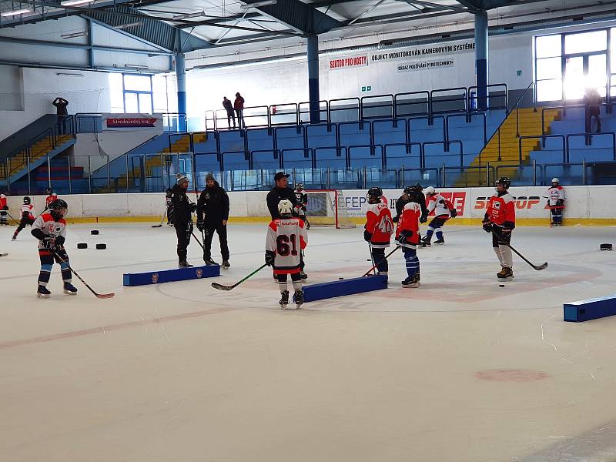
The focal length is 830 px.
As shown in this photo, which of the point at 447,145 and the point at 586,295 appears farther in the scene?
the point at 447,145

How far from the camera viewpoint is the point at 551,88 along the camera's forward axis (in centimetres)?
3109

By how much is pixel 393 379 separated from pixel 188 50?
1433 inches

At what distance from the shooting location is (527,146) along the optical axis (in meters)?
26.8

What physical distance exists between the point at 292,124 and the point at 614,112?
1274 centimetres

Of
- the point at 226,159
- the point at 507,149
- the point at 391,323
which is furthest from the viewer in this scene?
the point at 226,159

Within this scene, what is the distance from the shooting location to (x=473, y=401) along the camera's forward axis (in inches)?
203

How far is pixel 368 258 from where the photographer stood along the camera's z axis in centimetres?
1479

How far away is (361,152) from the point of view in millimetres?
30156

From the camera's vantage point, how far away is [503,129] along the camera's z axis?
1133 inches

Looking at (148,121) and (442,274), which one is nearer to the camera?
(442,274)

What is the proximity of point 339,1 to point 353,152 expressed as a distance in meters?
6.37

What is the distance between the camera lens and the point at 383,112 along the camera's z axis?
115 ft

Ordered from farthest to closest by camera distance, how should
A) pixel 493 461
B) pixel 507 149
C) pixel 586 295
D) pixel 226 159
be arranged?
pixel 226 159, pixel 507 149, pixel 586 295, pixel 493 461

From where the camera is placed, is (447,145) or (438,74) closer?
(447,145)

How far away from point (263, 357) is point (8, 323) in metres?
3.38

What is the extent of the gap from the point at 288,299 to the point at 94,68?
33272 millimetres

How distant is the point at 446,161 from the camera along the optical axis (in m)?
26.3

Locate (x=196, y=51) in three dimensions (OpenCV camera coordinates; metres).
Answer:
(-5.63, -9.07, 42.19)

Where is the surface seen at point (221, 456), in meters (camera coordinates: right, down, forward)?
(-0.44, 1.15, 4.23)

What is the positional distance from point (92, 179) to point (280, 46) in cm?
1294

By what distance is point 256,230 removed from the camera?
22781 millimetres

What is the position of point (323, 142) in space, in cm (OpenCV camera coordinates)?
(60, -337, 3183)
